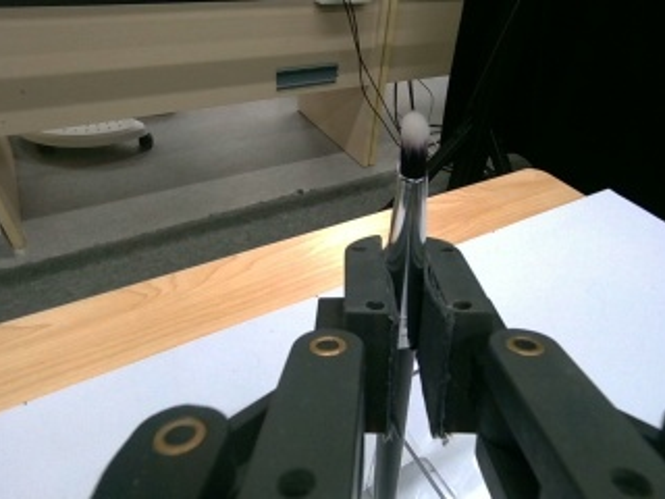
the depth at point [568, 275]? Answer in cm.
40 cm
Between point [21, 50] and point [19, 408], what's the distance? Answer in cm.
106 cm
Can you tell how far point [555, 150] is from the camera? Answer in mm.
1360 mm
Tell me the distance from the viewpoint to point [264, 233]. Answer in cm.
141 cm
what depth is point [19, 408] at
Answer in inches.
11 in
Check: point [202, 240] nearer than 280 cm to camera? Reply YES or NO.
YES
